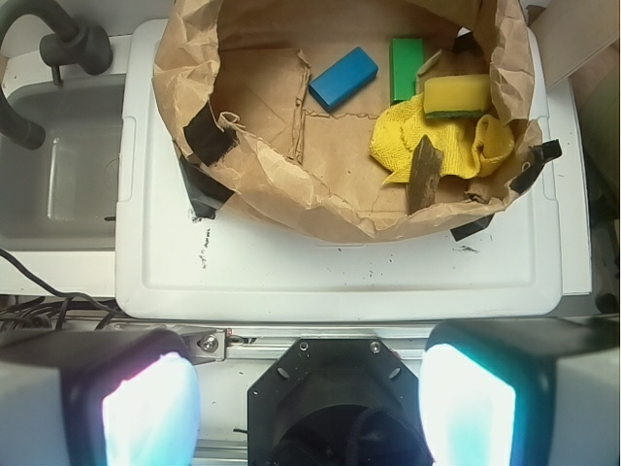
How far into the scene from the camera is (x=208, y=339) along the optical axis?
0.28 m

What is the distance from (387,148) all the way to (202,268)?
19.6cm

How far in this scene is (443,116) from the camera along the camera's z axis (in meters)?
0.26

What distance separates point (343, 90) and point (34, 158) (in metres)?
0.34

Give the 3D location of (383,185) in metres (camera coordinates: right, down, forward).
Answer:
(0.081, -0.047, 0.291)

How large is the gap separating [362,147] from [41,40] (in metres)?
0.34

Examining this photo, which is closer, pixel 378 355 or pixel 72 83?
pixel 378 355

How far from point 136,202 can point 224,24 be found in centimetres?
17.7

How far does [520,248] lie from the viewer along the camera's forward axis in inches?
11.10

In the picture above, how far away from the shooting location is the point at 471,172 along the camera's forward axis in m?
0.26

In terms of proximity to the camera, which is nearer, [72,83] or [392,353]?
[392,353]

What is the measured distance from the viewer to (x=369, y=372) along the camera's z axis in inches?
9.95

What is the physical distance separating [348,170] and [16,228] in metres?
0.35

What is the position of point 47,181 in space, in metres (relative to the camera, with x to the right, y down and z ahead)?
(-0.267, -0.061, 0.327)

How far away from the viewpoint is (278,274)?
0.29 m

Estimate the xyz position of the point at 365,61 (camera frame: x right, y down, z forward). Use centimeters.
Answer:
(6.4, -16.1, 28.6)

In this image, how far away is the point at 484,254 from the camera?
283mm

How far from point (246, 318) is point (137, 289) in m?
0.10

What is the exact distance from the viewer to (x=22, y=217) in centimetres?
32.1

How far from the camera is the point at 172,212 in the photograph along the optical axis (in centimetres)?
29.3
